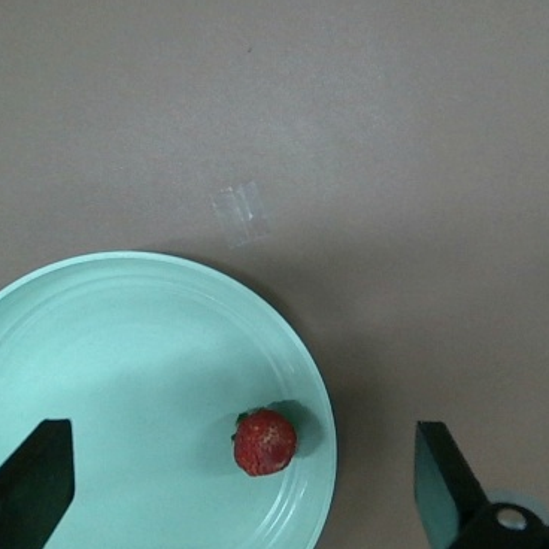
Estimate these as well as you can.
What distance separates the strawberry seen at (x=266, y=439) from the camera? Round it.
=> Depth: 27 centimeters.
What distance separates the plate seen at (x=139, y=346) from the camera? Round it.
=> Depth: 29 centimeters.
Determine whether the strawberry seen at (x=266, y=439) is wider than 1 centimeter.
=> Yes
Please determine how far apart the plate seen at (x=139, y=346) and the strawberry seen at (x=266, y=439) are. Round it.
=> Around 8 centimeters, point to point.
